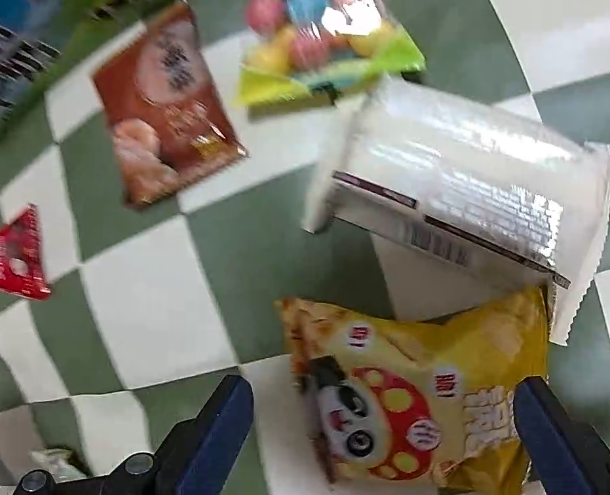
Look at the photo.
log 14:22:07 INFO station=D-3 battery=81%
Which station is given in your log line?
The log line gives the station as D-3.
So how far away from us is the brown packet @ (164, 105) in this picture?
about 17.1 centimeters
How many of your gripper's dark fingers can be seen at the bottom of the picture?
Two fingers.
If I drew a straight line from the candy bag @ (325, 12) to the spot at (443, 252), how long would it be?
about 10.7 centimeters
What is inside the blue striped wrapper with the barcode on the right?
The wrapper with the barcode on the right is whitish, not blue striped, and its contents can't be made out clearly.
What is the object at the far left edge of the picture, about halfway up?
It is a small, shiny red packet.
